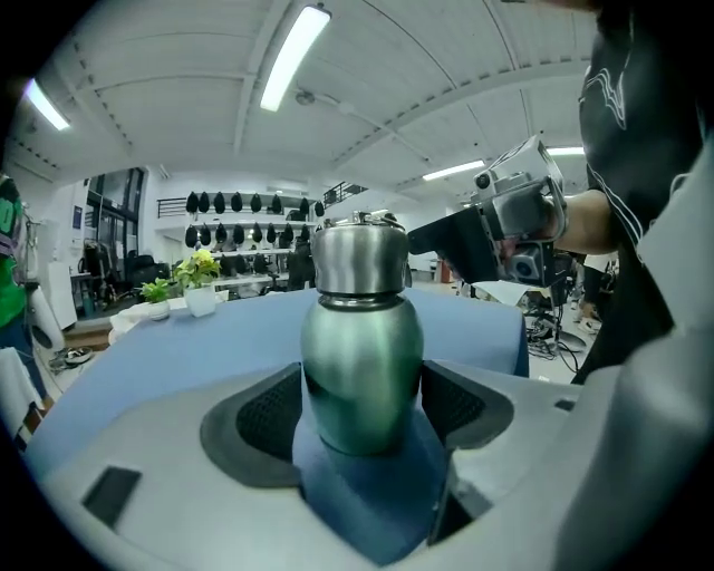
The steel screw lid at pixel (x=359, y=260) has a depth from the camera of 3 inches.
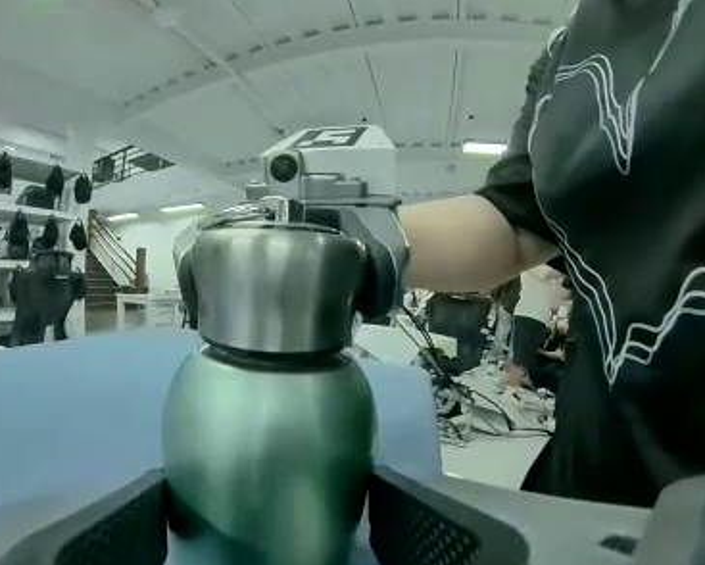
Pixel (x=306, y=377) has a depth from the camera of 3 inches.
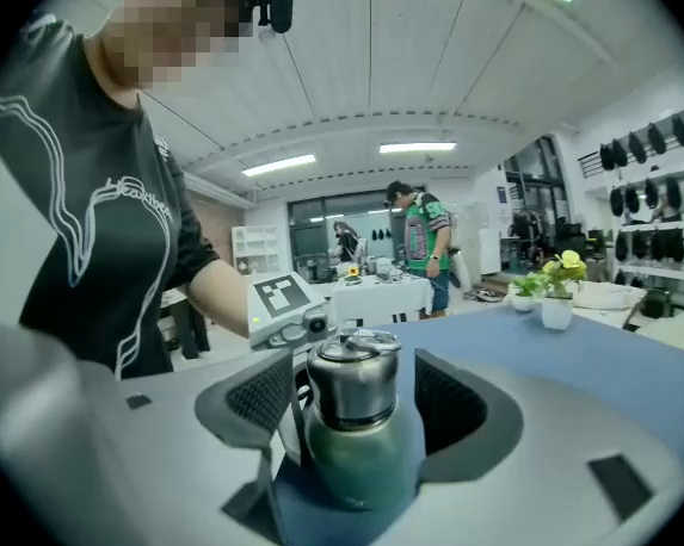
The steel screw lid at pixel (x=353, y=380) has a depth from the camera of 3 inches.
